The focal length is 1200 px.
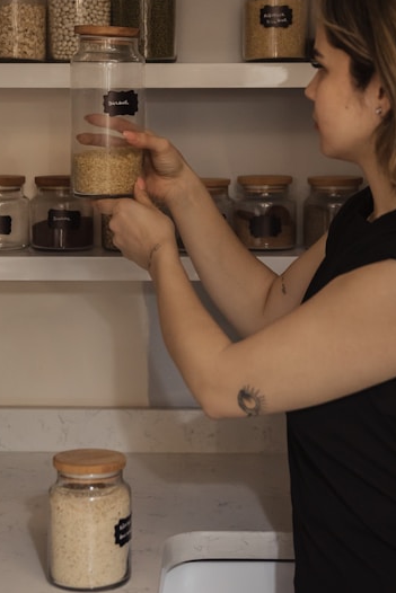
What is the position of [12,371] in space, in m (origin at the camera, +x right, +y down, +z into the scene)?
(-0.34, 0.14, 2.23)

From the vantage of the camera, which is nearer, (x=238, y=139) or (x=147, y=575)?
(x=147, y=575)

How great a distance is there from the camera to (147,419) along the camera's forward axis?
86.4 inches

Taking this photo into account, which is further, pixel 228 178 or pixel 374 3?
pixel 228 178

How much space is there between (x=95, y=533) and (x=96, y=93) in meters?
0.61

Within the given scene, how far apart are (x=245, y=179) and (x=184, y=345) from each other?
0.60 meters

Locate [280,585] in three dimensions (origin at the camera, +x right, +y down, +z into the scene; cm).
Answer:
(12, 43, 184)

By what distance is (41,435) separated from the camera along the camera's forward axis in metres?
2.20

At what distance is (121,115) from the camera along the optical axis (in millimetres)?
1682

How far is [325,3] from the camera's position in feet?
4.84

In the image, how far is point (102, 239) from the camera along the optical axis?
2.06m

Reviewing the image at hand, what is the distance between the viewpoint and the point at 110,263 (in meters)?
1.92

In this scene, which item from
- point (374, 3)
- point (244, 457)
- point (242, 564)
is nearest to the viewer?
point (374, 3)

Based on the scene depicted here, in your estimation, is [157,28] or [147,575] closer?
[147,575]

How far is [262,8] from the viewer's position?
194cm

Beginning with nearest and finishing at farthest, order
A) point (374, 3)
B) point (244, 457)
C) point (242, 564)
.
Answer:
point (374, 3)
point (242, 564)
point (244, 457)

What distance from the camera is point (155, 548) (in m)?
1.73

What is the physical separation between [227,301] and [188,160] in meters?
0.43

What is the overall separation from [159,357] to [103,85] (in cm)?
65

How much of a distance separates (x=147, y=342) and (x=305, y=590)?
30.3 inches

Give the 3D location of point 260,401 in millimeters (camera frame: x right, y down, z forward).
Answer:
(72, 122, 1407)

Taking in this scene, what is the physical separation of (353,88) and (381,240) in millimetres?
195

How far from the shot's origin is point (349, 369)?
1357 mm
